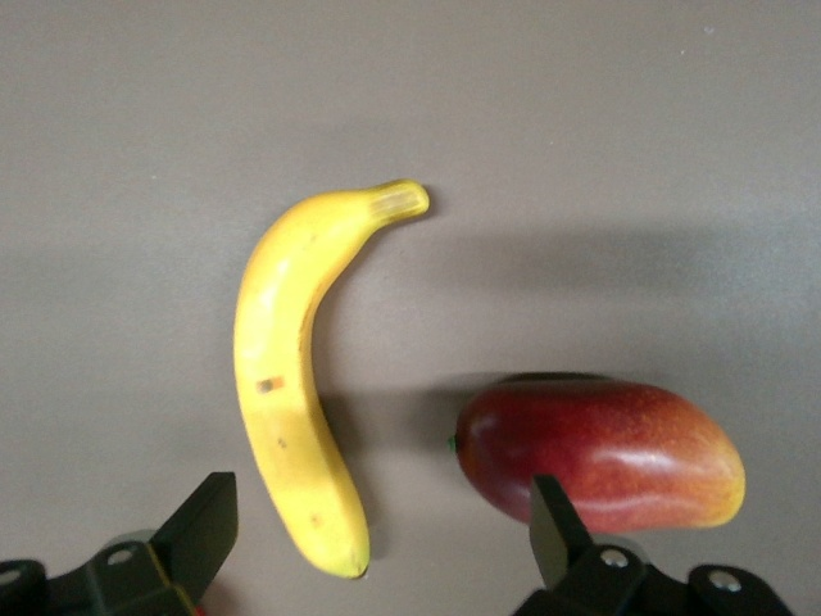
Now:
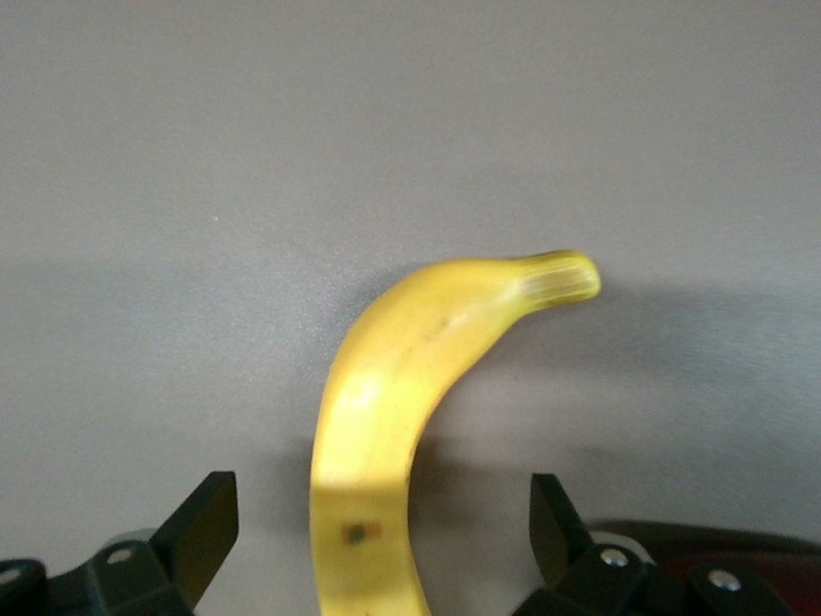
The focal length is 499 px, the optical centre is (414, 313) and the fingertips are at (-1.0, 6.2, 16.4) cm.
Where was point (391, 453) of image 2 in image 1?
[286, 331]
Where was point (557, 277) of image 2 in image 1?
[394, 199]
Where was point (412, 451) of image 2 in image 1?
[303, 329]
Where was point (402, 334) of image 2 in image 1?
[285, 248]
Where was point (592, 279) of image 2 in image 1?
[419, 198]
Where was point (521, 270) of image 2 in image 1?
[368, 195]
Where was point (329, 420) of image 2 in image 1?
[242, 312]
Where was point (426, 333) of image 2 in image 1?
[301, 246]
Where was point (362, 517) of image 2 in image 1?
[269, 375]
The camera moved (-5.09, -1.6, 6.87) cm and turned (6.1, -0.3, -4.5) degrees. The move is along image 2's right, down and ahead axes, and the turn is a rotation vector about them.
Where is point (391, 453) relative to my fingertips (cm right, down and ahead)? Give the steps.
Match in image 1: (286, 331)
Lens distortion: small
Corrected for the turn = (286, 331) rotated by (-6.1, 0.3, 4.5) degrees = (285, 374)
Shift in x = 285 − 391 = -106 px
Pixels from centre = 285 − 414 = -129 px
Depth = (focal length × move right − pixels from centre × move ahead) ÷ shift = (499 × (-5.09) − (-129) × 6.87) ÷ (-106) = (-2539.91 − (-886.23)) ÷ (-106) = -1653.68 ÷ (-106) = 15.6 cm
Right of the camera = (x − centre x) × depth ÷ focal length = (391 − 414) × 15.6 ÷ 499 = -0.7 cm
Down from the camera = (y − centre y) × depth ÷ focal length = (453 − 313) × 15.6 ÷ 499 = 4.4 cm
Offset = (right, down, depth) − fingertips = (-0.7, 4.4, 15.6) − (-1.0, 6.2, 16.4) = (0.3, -1.8, -0.8) cm
Between the fingers? no
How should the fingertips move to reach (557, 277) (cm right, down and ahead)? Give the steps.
Match in image 1: (394, 199)
Lens distortion: small
Corrected for the turn = (394, 199) rotated by (-6.1, 0.3, 4.5) degrees = (404, 253)
Shift in x = 404 − 557 = -153 px
Pixels from centre = 404 − 414 = -10 px
Depth = (focal length × move right − pixels from centre × move ahead) ÷ shift = (499 × (-5.09) − (-10) × 6.87) ÷ (-153) = (-2539.91 − (-68.7)) ÷ (-153) = -2471.21 ÷ (-153) = 16.2 cm
Right of the camera = (x − centre x) × depth ÷ focal length = (557 − 414) × 16.2 ÷ 499 = 4.6 cm
Down from the camera = (y − centre y) × depth ÷ focal length = (277 − 313) × 16.2 ÷ 499 = -1.2 cm
Offset = (right, down, depth) − fingertips = (4.6, -1.2, 16.2) − (-1.0, 6.2, 16.4) = (5.6, -7.4, -0.2) cm
Between the fingers? no
